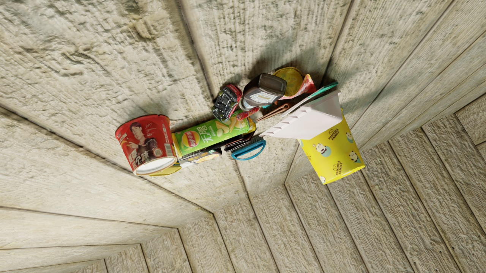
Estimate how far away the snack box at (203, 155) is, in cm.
115.8
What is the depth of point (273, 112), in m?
1.079
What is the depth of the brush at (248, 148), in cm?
132.6
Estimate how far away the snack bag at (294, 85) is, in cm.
94.3
